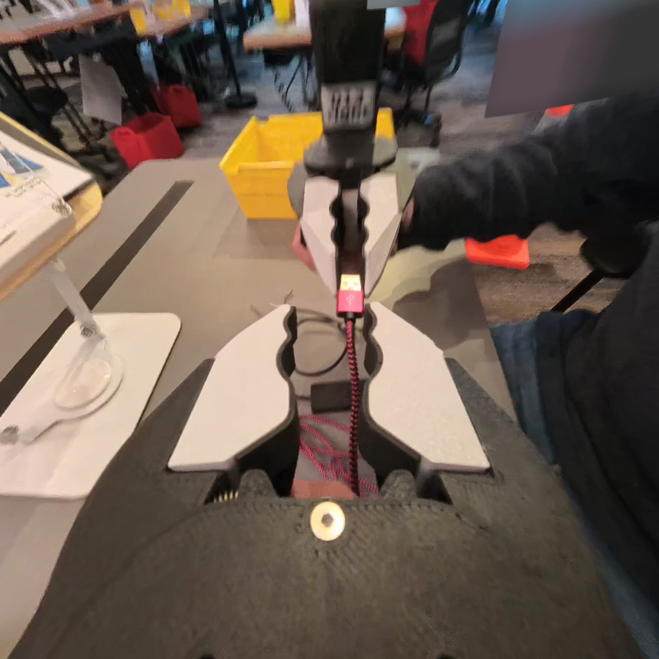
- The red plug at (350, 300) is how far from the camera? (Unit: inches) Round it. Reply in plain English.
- The depth of the red plug at (350, 300) is 6 in.
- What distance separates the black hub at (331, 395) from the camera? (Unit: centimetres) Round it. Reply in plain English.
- The distance between the lens and the black hub at (331, 395) is 31 cm.
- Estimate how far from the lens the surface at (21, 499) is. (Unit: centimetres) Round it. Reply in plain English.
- From the lens, the surface at (21, 499) is about 27 cm away.
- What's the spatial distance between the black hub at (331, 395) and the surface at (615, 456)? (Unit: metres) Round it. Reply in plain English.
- Between the black hub at (331, 395) and the surface at (615, 456), the distance is 0.26 m.
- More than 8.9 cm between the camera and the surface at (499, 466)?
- nope
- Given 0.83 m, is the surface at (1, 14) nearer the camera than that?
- nope
